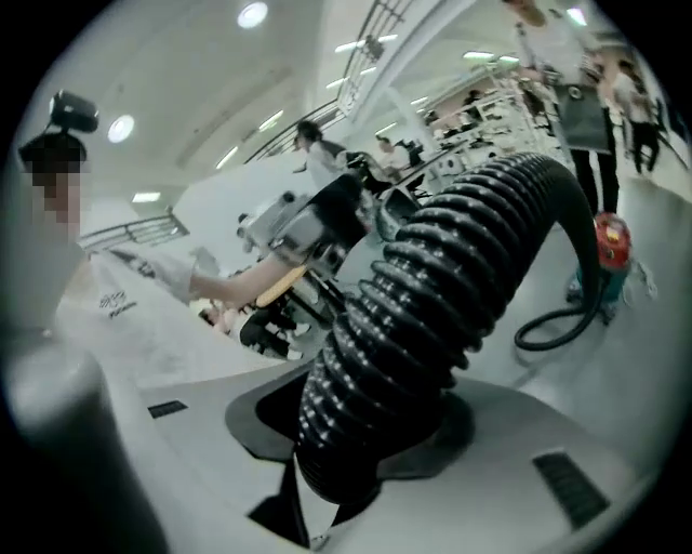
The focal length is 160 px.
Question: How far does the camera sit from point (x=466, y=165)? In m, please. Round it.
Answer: 2.37 metres.

